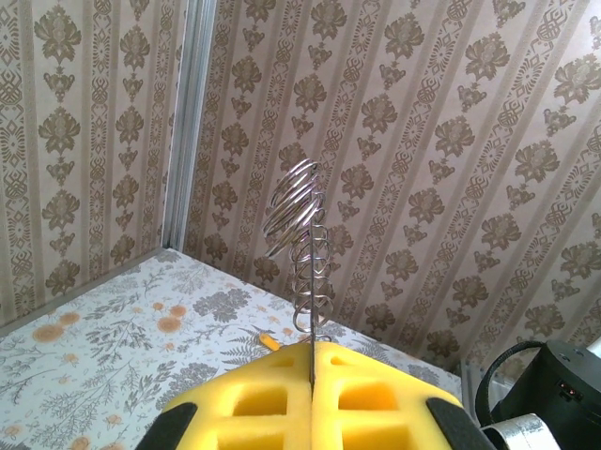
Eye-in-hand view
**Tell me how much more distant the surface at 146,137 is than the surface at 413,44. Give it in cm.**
10.7 centimeters

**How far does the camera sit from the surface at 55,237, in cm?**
62.1 centimeters

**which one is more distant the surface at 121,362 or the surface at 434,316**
the surface at 434,316

